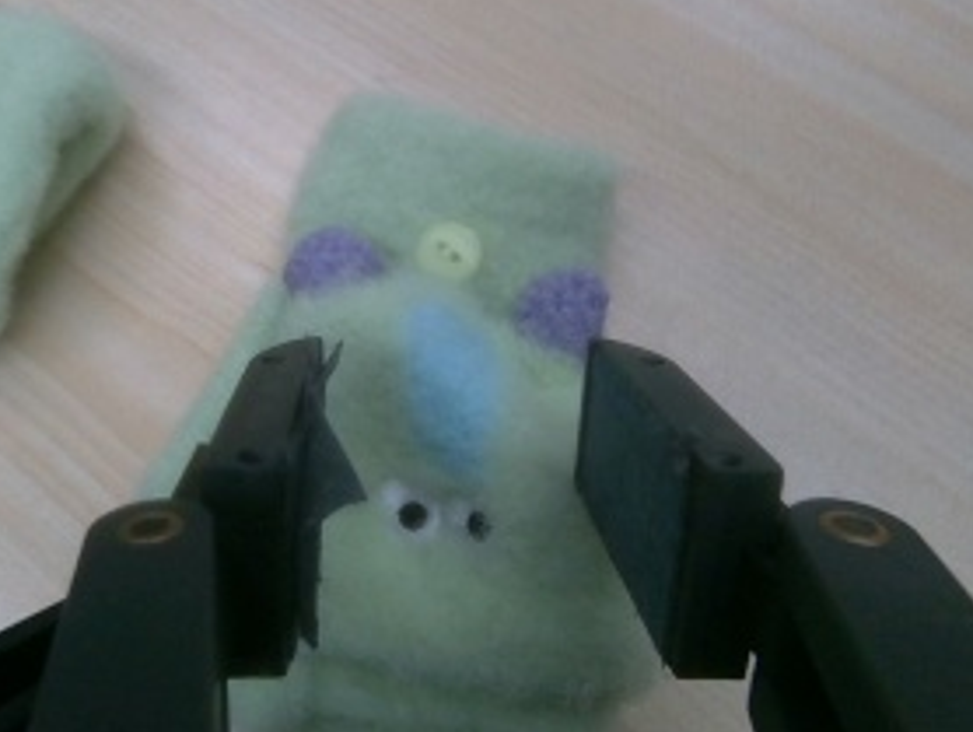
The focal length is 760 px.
- Picture a shutter sliding down over the image from the top. Which gets covered first: the purple pompom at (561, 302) or the decorated green mitten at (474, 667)?
= the purple pompom
- After mirroring the image left-to-right, which would appear higher, the decorated green mitten or the purple pompom?
= the purple pompom
